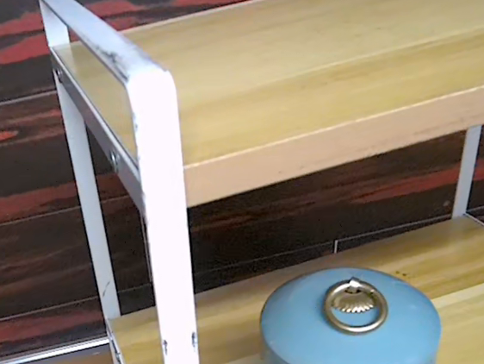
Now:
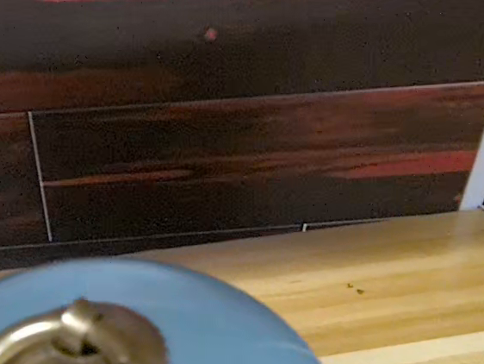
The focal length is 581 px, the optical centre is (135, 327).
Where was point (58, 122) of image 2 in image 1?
hidden
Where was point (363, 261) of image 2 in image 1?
[400, 257]
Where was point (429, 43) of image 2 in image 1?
hidden
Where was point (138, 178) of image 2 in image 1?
[214, 225]
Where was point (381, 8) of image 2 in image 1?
hidden
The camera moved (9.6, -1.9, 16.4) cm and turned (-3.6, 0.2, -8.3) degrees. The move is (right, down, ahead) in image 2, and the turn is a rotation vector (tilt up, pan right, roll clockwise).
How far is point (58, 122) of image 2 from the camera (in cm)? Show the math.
In image 1: hidden, so can't triangulate
Depth by eye ≈ 41.4 cm
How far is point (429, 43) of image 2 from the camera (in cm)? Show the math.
In image 1: hidden, so can't triangulate
Depth by eye ≈ 40.6 cm
